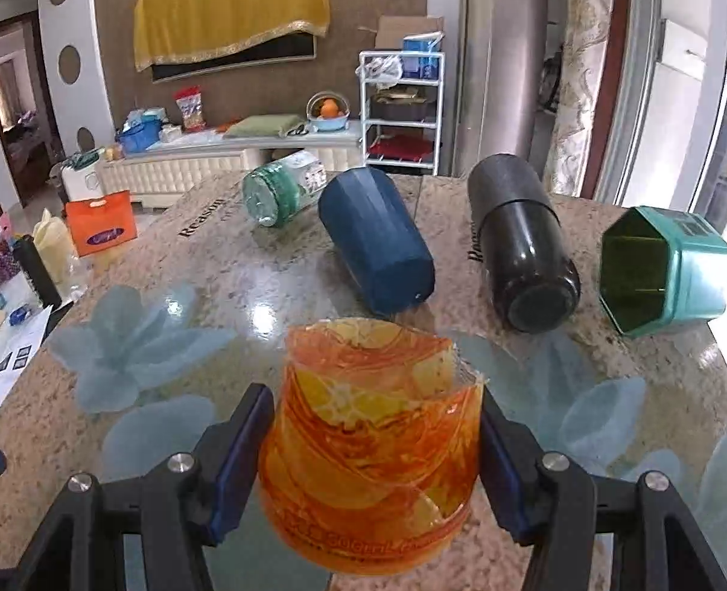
Operator: How far would I have to move to get from the surface at <395, 276> to the surface at <177, 491> in a straight line in mm?
Robot: 203 millimeters.
Operator: How far would I have to move to get from the surface at <583, 298> to the surface at <224, 418> in a straight line in mm?
Robot: 298 millimeters.
Operator: How far would I have to move to get from the surface at <294, 56> to the surface at <428, 41> in a straight line in mm?
Robot: 725 millimeters.
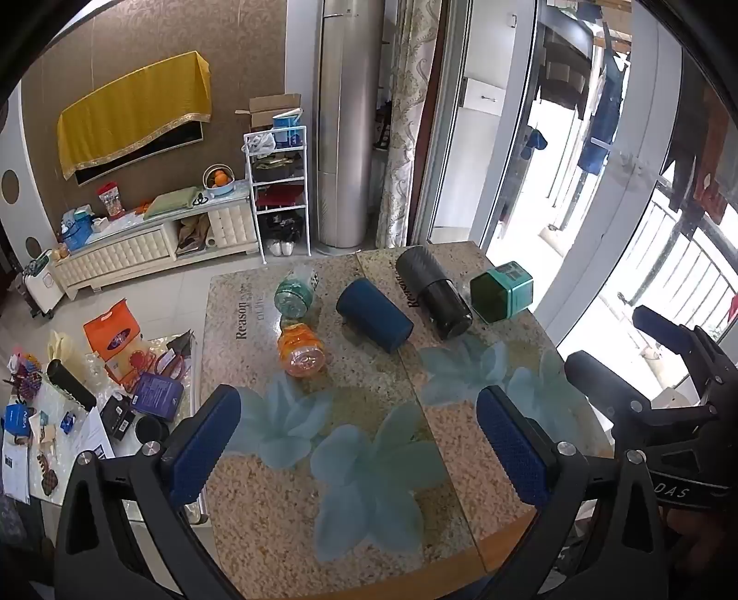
Operator: How far would I have to move to get from the surface at <199, 338> to the surface at <278, 81> in a straight line in mm?
Robot: 1548 millimeters.
Operator: How far would I have to move to get from the surface at <267, 156> to the surface at <325, 93> in a straight line in mm?
Robot: 456 millimeters.
Operator: How far would I have to move to get from the surface at <484, 360> to the surface at <186, 375> in a straight line in mm?
Robot: 748 millimeters.
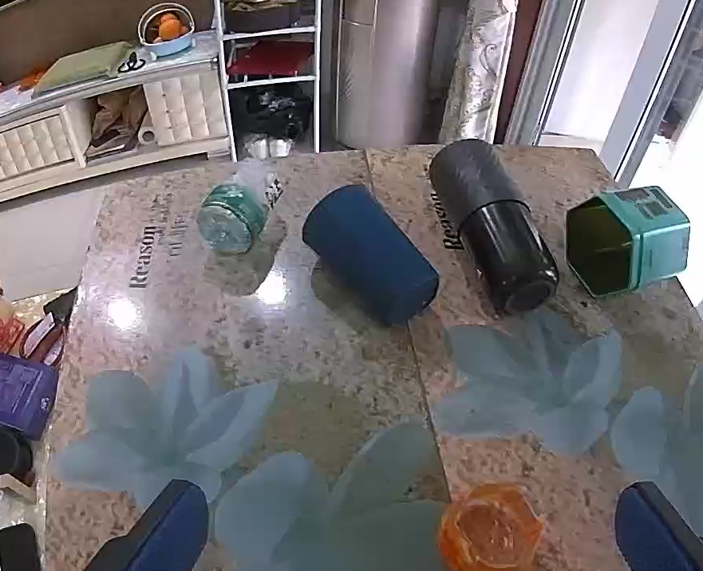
Operator: How far would I have to move to get from the surface at <219, 308> to the surface at <140, 49> in a straight line in mm?
Robot: 1588 millimeters.
Operator: How far would I have to move to get from the surface at <495, 521> to the surface at <514, 300> in a straight line in mm?
Robot: 185 millimeters.
Operator: How far would I have to move to get from the surface at <112, 85> to the surface at <578, 293> in a straight line in mm?
Robot: 1641 millimeters.
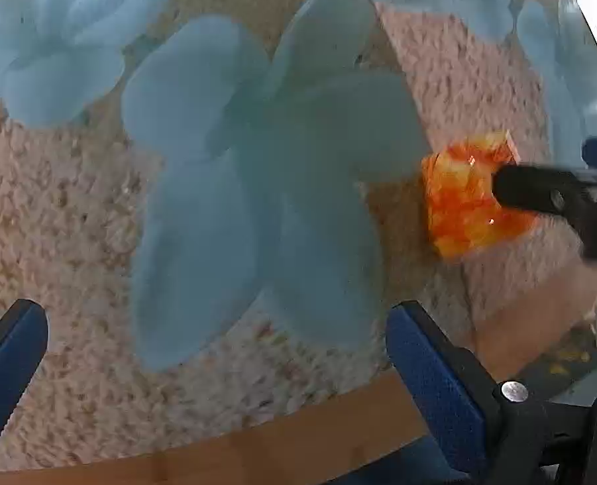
Operator: How far would I have to move to get from the surface at <21, 4> to the surface at <248, 321> in a straight line in mm?
Robot: 225 millimeters.
Operator: How far would I have to move to get from the surface at <443, 131> to the surface at <167, 289> in a straight line in mm?
Robot: 189 millimeters.
Operator: How far would I have to move to get from the surface at <142, 361> to the surface at <20, 189> in a straight line in mm?
Robot: 107 millimeters.
